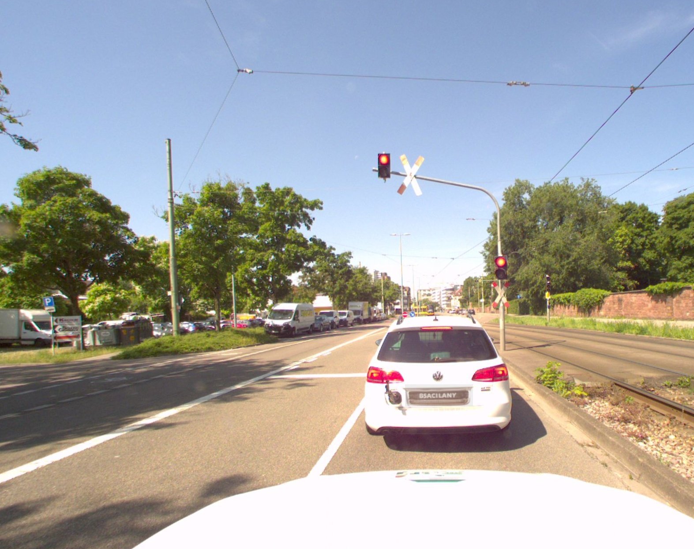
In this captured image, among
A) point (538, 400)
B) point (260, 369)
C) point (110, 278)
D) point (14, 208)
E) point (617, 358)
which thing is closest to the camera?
point (538, 400)

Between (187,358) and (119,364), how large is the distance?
237 cm

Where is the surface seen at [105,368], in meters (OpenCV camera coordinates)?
(-8.16, 3.30, 16.51)

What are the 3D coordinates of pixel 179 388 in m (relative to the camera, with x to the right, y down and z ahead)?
(-3.40, 2.40, 9.64)

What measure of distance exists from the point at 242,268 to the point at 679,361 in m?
28.3

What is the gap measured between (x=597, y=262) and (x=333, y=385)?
4688cm

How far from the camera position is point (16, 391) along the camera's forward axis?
12296mm

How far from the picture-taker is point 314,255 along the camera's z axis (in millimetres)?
34455

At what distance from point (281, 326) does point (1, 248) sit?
14526 millimetres

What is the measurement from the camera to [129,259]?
28.7 metres

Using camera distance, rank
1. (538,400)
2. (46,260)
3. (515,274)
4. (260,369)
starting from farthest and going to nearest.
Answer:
(515,274) → (46,260) → (260,369) → (538,400)

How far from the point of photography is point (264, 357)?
53.4 feet

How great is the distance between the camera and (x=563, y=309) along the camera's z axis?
142 ft

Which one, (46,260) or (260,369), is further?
(46,260)

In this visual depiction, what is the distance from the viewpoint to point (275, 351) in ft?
62.5

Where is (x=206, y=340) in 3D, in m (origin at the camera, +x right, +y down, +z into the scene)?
(-6.95, 3.43, 23.52)

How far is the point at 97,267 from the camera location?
2981 centimetres

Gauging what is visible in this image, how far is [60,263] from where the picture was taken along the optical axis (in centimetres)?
2684

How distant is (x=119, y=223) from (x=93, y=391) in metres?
17.4

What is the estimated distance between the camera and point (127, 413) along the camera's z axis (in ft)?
24.2

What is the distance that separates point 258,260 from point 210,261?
8.07 meters

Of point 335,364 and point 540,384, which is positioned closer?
point 540,384

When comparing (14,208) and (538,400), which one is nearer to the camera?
(538,400)
